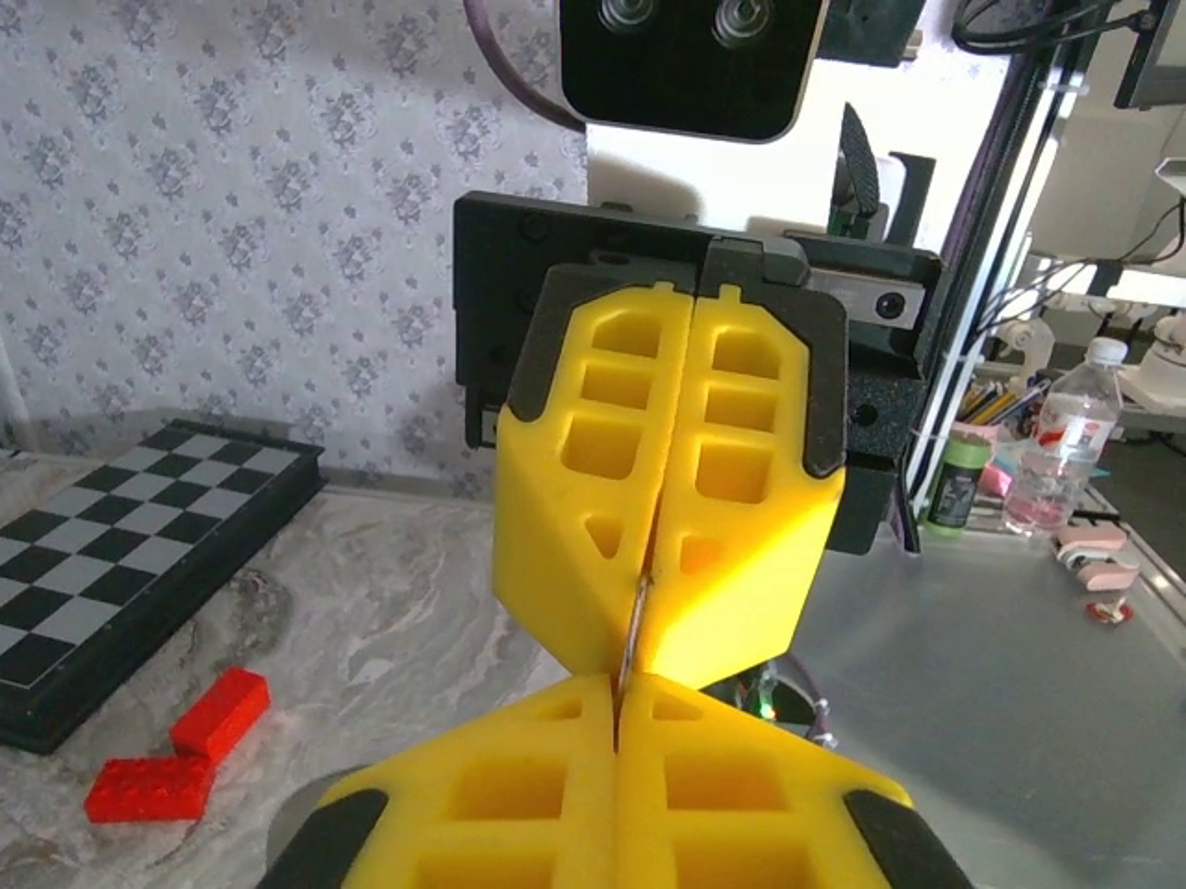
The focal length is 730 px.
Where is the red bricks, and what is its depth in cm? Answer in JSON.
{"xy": [176, 741], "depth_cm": 46.9}
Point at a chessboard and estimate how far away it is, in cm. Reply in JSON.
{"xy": [112, 556], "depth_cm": 58.7}
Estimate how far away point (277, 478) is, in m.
0.704
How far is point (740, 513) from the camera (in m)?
0.097
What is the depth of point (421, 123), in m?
0.661
